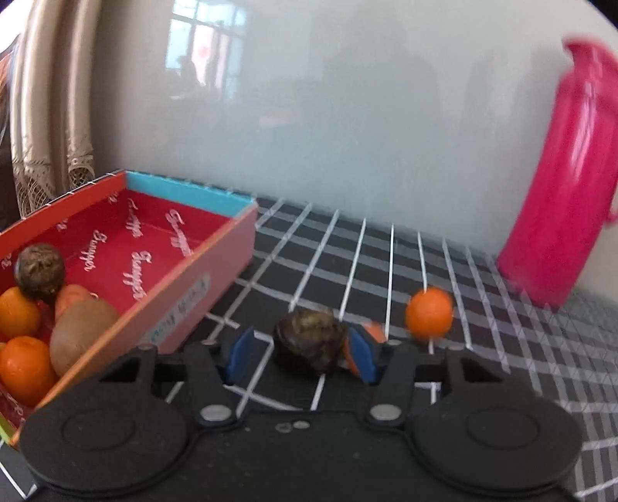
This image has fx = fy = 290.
Input: Which direction should the orange fruit located at (430, 309) be pushed, toward the camera or away from the camera, so it ends up the same distance from the lens as the kiwi located at (89, 317)?
Output: Toward the camera.
Input: Would sliding the kiwi located at (89, 317) leftward in the image start closing the horizontal gap to the dark brown wrinkled fruit located at (308, 338)?
Output: No.
Input: If this photo were flipped left to right, which half would the orange fruit located at (430, 309) appear in, left or right?
Output: Left.
Input: Moving a pointer leftward across the image, is the dark brown wrinkled fruit located at (308, 338) reached after the orange fruit located at (430, 309)?
Output: Yes.
Input: To slide the kiwi located at (89, 317) to the nearest side edge of the photo, which way should it move, right or left?
Output: Left.
